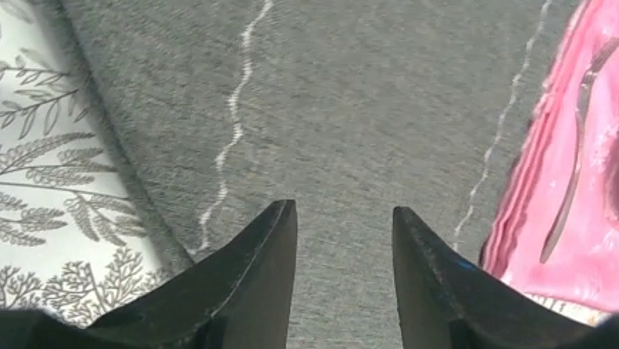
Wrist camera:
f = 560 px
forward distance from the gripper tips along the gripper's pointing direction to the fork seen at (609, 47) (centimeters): 20.7
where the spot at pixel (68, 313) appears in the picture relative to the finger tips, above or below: below
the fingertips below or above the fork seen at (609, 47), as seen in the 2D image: below
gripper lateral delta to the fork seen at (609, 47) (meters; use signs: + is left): -0.175
